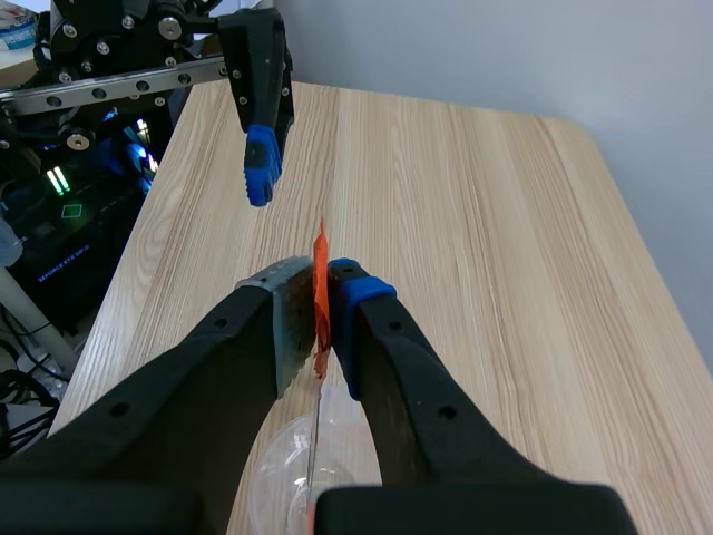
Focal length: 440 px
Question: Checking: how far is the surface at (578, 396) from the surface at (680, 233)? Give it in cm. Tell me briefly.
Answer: Somewhere around 44.8 centimetres.

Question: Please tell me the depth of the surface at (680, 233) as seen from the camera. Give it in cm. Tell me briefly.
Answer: Approximately 68.6 centimetres.

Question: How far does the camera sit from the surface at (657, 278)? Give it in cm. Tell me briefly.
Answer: Somewhere near 51.0 centimetres.

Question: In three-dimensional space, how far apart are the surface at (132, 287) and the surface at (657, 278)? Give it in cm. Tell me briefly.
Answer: Estimated: 57.5 centimetres.

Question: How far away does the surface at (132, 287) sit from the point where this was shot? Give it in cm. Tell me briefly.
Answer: 40.6 centimetres from the camera.

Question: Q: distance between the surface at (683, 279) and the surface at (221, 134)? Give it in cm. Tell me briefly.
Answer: Just about 76.3 centimetres.

